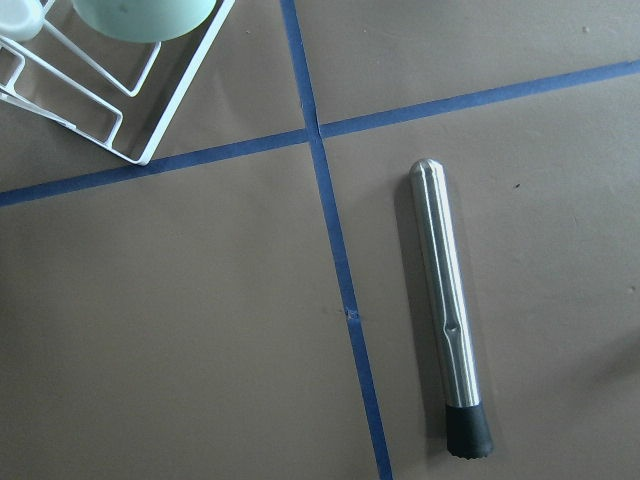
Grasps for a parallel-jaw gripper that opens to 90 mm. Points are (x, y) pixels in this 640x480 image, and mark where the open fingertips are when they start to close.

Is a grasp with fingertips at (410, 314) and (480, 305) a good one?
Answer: Yes

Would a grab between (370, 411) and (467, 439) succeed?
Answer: No

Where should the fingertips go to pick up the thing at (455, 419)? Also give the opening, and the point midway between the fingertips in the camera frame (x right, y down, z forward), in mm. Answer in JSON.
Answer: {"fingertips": [[413, 308], [476, 299]], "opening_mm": 46, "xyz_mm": [90, 44, 335]}

